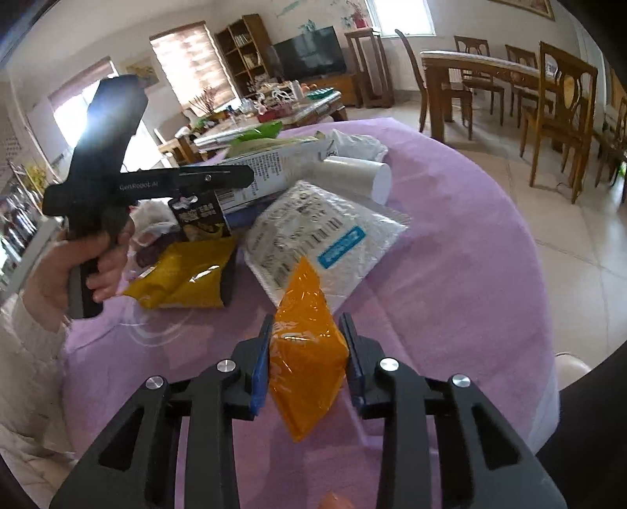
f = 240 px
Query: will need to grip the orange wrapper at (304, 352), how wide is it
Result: 3.1 cm
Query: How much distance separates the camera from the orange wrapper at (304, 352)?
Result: 8.7 cm
